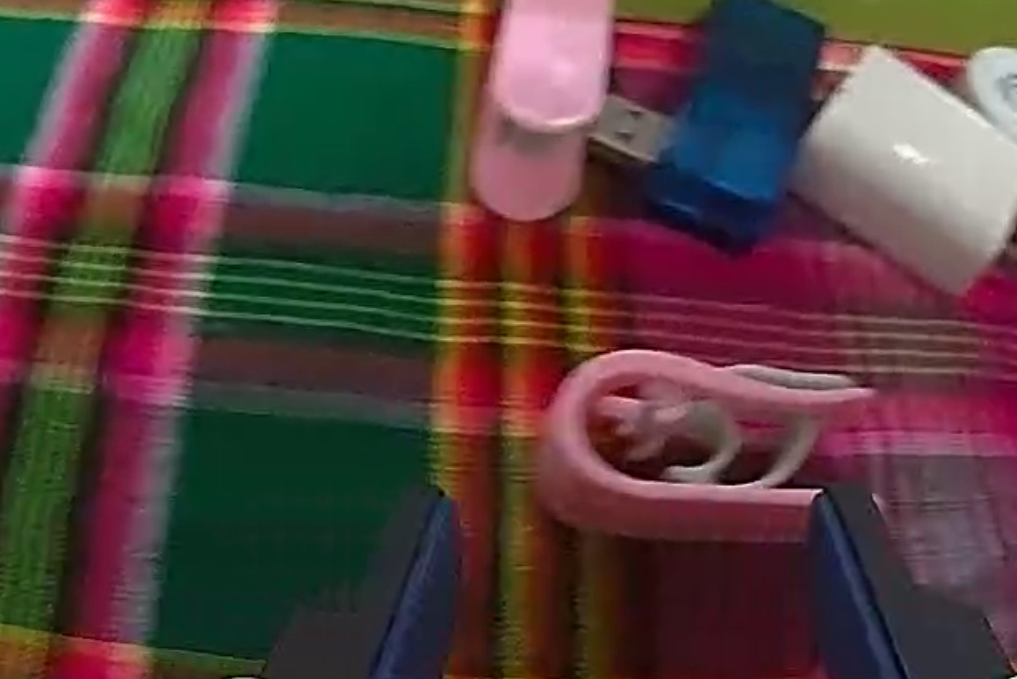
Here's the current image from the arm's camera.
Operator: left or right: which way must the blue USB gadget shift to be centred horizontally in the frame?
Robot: left
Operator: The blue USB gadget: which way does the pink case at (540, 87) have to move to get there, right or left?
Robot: right
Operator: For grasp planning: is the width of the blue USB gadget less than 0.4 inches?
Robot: nope
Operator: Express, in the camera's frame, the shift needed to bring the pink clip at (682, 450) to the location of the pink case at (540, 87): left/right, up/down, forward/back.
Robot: 0.8 inches to the left / 2.1 inches up / 0.5 inches forward
